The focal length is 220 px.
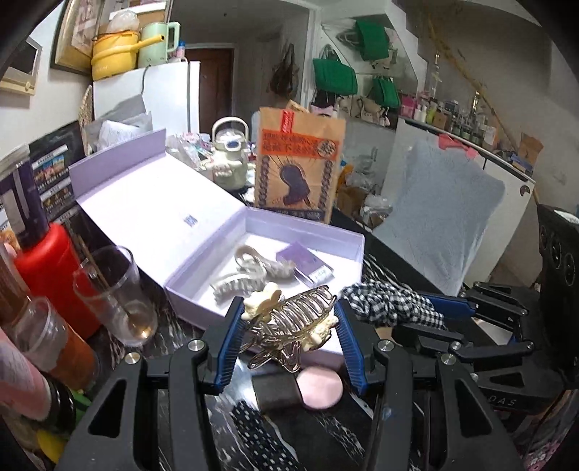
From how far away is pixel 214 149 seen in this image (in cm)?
52.8

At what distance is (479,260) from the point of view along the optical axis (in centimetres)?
117.9

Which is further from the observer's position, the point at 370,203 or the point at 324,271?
the point at 370,203

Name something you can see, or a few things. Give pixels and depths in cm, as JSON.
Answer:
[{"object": "open lavender box", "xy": [356, 240], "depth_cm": 36.7}]

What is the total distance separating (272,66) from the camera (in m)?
2.021

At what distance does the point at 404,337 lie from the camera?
130 mm

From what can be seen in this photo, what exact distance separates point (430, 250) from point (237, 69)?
12.614 feet

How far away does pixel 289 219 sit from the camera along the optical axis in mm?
392

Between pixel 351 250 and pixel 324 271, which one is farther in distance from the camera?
pixel 351 250

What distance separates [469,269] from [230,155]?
173.6 centimetres

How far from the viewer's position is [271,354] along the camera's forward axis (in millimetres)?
104

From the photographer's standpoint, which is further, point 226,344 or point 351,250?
point 351,250

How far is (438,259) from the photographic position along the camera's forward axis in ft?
2.396

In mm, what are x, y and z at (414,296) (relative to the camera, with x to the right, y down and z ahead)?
(95, 38, 146)

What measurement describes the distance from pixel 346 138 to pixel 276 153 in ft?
7.280

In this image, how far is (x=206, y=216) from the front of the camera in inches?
13.32

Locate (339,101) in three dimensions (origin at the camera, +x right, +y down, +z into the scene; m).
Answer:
(0.493, -1.378, 1.779)

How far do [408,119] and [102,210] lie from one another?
1.899 meters
